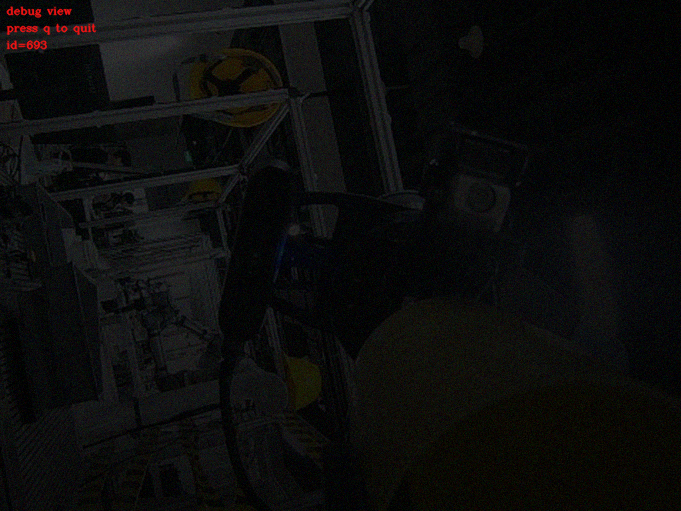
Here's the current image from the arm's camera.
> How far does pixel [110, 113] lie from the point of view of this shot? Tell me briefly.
Approximately 175.8 centimetres.
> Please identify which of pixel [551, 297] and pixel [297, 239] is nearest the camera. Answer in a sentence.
Pixel [297, 239] is the nearer one.
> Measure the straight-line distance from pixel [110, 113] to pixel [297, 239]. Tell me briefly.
Close to 160.2 centimetres.
